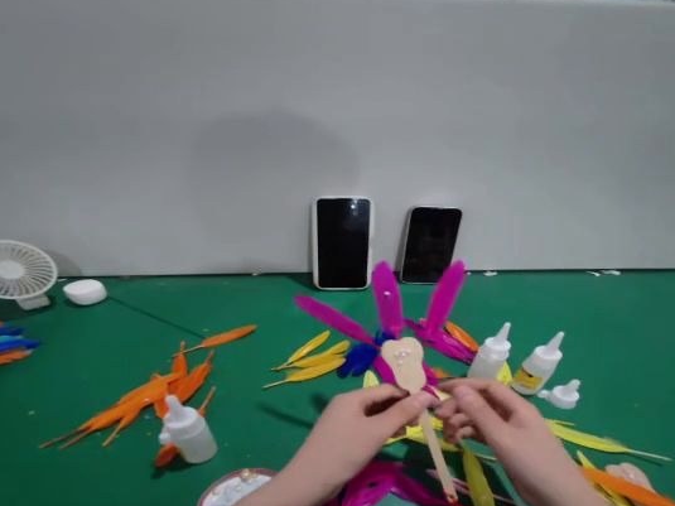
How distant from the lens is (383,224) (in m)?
0.595

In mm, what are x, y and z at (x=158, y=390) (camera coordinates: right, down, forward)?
(-180, 180, 381)

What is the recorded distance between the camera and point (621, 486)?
0.269m

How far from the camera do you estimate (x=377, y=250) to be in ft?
1.946

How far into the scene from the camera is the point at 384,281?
0.300 meters

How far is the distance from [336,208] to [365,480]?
1.414ft

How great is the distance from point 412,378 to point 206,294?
40.2 cm

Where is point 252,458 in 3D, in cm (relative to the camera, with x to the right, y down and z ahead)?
(-7.4, 23.2, 30.8)

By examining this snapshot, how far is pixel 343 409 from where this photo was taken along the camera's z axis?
248 mm

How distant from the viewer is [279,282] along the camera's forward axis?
62.9 cm

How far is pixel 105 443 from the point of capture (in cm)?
32.1

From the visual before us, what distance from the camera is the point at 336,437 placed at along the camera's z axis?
22.3cm

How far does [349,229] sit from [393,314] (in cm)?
30.6

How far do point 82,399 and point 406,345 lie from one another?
33.8 centimetres

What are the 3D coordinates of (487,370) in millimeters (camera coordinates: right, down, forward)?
(146, 147, 367)

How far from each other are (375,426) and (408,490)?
0.108 meters

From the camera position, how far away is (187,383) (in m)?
0.398

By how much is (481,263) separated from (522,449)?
0.481 m
